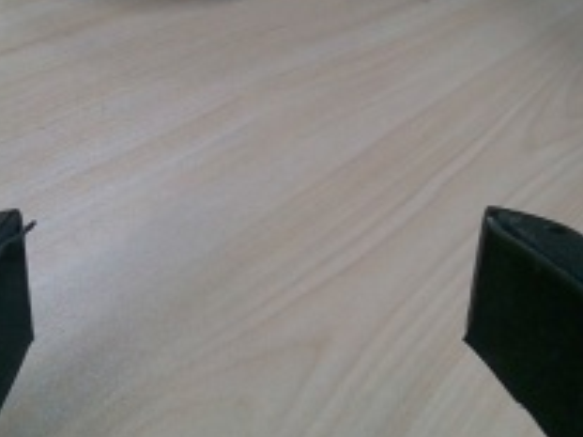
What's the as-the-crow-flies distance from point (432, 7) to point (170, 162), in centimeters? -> Measured point to point, point (432, 7) and point (170, 162) are 16.6 cm apart.
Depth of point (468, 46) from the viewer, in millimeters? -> In camera coordinates, point (468, 46) has a depth of 281 mm.
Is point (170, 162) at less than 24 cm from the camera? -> Yes
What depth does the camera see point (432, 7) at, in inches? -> The range from the camera to point (432, 7) is 11.2 in.
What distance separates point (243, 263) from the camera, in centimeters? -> The estimated depth of point (243, 263) from the camera is 17.0 cm.
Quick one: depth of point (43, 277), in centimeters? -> Measured from the camera, point (43, 277) is 14.0 cm away.
